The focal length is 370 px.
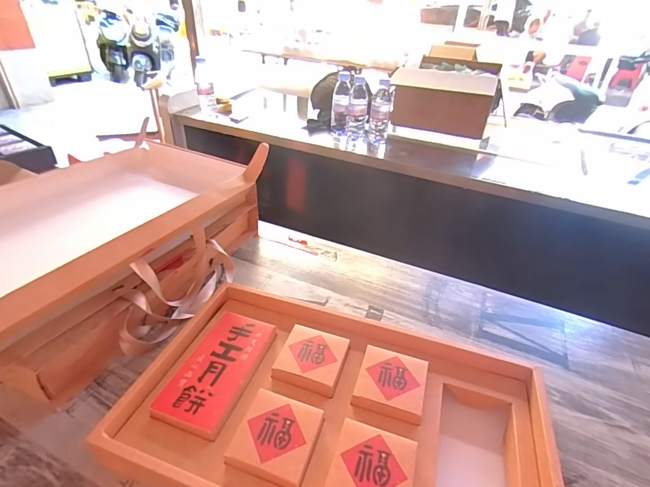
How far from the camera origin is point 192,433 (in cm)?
41.8

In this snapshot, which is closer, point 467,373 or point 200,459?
point 200,459

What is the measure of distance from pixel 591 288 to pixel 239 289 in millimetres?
1159

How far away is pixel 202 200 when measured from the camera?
1.897 ft

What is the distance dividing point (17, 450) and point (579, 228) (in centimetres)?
142.6

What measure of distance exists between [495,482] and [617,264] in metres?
0.979

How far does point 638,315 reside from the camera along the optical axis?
1.087 meters

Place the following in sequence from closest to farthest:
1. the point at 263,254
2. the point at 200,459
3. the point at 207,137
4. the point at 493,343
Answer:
the point at 200,459
the point at 493,343
the point at 263,254
the point at 207,137

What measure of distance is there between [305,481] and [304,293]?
33.7 cm

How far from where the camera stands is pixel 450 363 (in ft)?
1.679

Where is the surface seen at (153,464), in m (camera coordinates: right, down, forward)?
(-0.174, 0.225, 0.371)

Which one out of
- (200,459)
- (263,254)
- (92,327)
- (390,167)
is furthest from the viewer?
(390,167)

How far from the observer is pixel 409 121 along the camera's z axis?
50.75 inches

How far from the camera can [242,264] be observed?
2.456 ft

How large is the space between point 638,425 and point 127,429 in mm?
651

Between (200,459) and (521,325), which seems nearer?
(200,459)

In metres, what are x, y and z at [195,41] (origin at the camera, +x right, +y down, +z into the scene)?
(-0.824, -1.291, 2.337)

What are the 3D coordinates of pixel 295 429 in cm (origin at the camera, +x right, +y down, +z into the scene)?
(-3.3, 20.9, 41.3)

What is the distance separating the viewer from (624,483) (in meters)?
0.429

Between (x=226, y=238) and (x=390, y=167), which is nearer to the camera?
(x=226, y=238)

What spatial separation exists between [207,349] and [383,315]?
30.0cm

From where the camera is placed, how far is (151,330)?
0.593 meters

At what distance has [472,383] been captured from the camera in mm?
497
